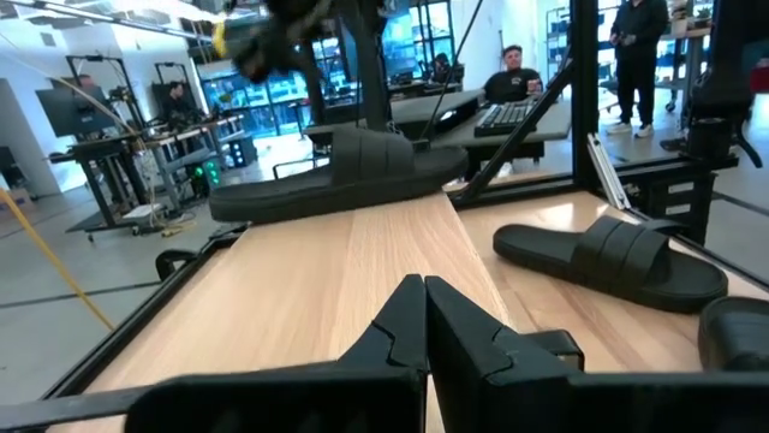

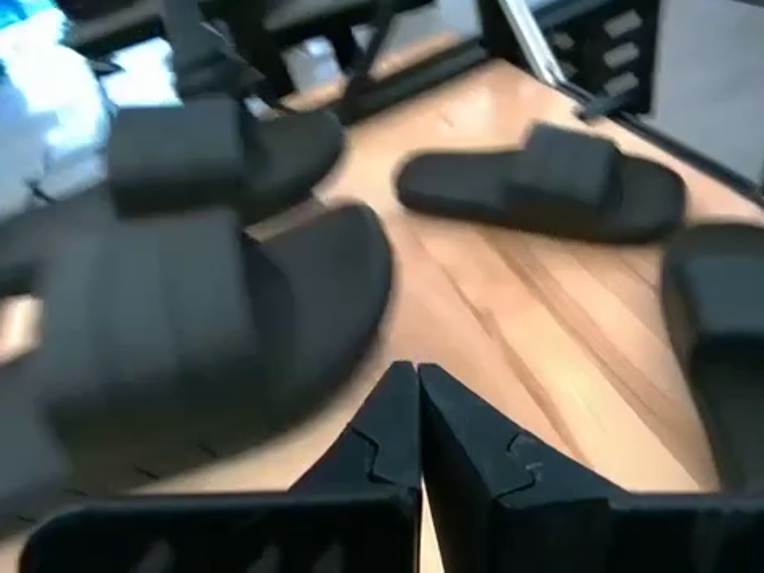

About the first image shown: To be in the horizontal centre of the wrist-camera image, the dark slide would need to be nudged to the left.
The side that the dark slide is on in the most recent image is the left.
